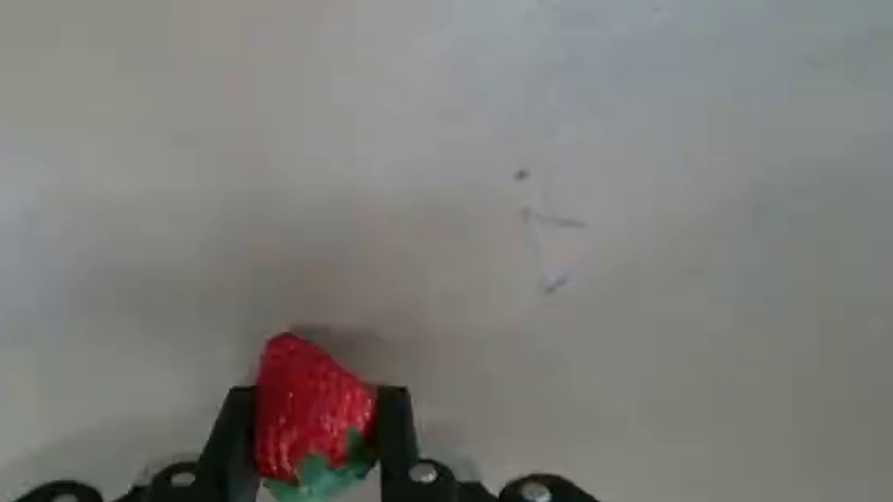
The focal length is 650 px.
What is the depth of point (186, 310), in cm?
16.0
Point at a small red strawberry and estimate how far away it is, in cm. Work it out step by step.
Pixel: (310, 413)
Endpoints: (313, 500), (317, 346)
Apparent span = sqrt((317 - 313)^2 + (500 - 346)^2) = 154 px
Actual span: about 3.3 cm
Distance from the camera = focal length * actual span / apparent span = 650 * 3.3 / 154 = 13.9 cm
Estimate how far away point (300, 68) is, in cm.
15.6
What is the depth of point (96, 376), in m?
0.161
